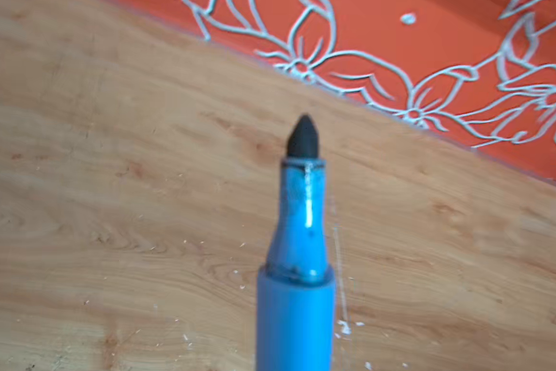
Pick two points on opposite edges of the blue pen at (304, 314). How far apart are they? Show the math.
Actual span ≈ 1.4 cm
Endpoints: (257, 313), (333, 315)
Span in the image = √((333 − 257)² + (315 − 313)²) = 76 px
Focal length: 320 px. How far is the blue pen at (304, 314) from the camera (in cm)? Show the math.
Depth = focal length × actual span ÷ span in the image = 320 × 1.4 ÷ 76 = 5.9 cm
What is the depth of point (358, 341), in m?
0.377
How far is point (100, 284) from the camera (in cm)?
31.1
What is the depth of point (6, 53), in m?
0.381
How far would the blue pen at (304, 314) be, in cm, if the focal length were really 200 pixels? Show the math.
Depth = focal length × actual span ÷ span in the image = 200 × 1.4 ÷ 76 = 3.7 cm
